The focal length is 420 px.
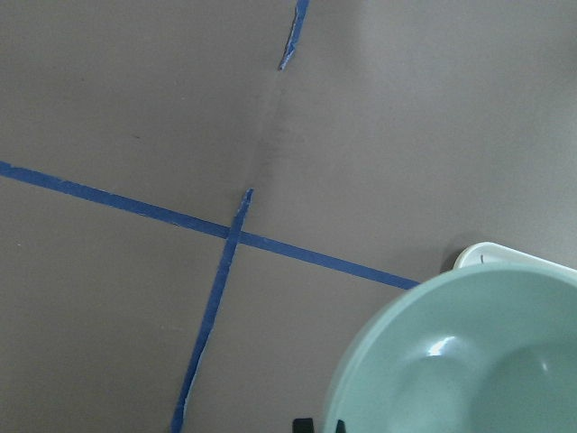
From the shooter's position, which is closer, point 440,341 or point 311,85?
point 440,341

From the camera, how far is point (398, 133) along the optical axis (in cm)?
38.8

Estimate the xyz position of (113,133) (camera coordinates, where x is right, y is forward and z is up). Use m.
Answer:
(-0.135, 0.322, 0.065)

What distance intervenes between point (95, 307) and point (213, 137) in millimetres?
159

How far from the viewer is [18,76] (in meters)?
0.306

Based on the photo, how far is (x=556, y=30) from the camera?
446 mm

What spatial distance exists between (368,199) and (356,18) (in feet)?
0.544

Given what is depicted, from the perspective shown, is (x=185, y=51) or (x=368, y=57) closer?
(x=185, y=51)

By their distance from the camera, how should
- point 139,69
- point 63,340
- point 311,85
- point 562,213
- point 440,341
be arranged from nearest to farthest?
point 440,341 → point 63,340 → point 139,69 → point 311,85 → point 562,213

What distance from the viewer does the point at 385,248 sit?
0.379 m

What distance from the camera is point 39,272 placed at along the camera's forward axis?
304 mm

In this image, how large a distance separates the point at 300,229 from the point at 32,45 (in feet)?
0.814

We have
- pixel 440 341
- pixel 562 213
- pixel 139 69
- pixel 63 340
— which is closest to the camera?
pixel 440 341

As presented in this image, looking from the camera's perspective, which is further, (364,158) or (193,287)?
(364,158)

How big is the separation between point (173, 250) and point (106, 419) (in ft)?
0.435

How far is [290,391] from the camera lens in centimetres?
34.8

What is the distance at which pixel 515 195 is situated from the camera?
0.420 metres

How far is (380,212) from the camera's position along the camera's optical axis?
1.244 feet

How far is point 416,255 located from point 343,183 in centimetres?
9.7

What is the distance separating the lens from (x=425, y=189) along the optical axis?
393mm

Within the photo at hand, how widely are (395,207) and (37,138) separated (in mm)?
296

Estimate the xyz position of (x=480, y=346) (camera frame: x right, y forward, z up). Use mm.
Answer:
(88, 192, -59)

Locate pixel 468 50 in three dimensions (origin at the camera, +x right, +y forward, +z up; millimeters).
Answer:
(177, 414, 166)
